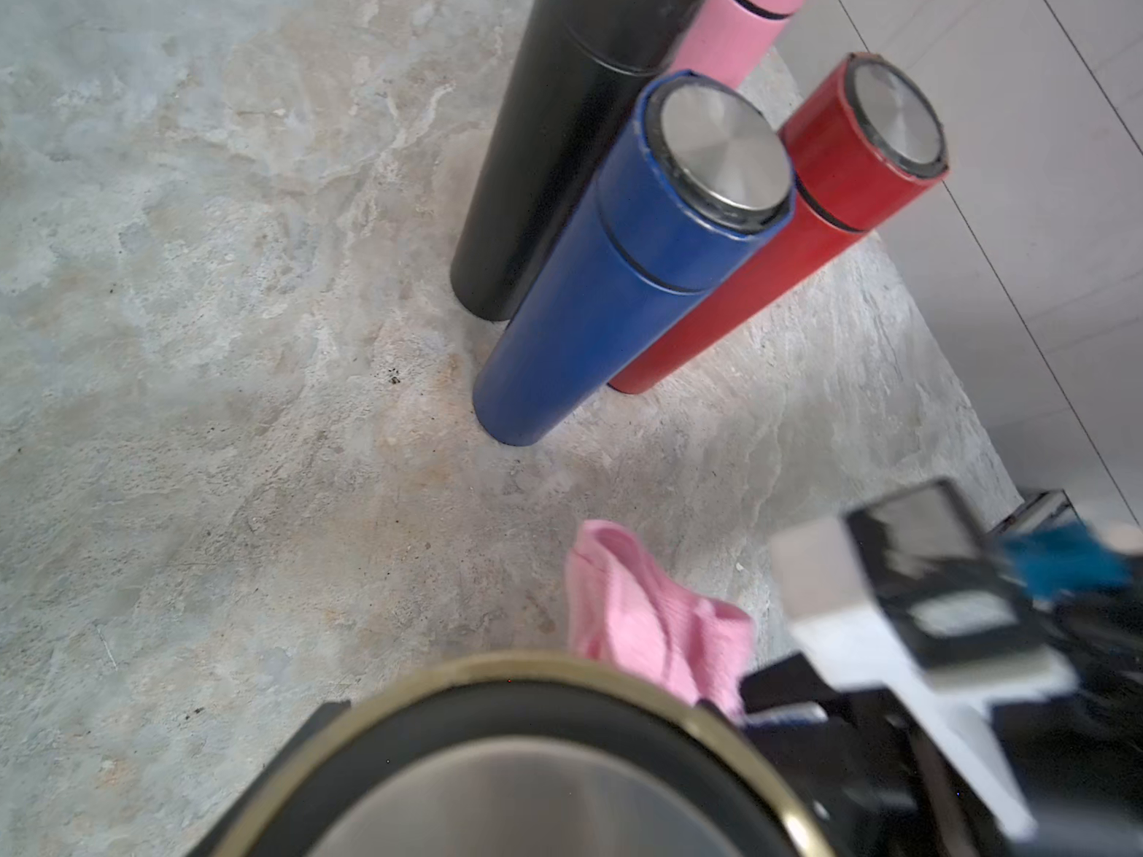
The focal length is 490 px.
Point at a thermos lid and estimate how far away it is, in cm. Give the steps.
Location: (720, 153)
Edges: (663, 87), (775, 218)
Span in the image = √((775 - 663)² + (218 - 87)²) = 172 px
Physical span ≈ 5.5 cm
Depth = focal length · physical span / span in the image = 490 · 5.5 / 172 = 15.7 cm
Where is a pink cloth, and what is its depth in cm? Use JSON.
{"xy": [666, 633], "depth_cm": 17.3}
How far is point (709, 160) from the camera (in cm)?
15.6
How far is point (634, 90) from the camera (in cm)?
20.8
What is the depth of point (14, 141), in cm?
29.6
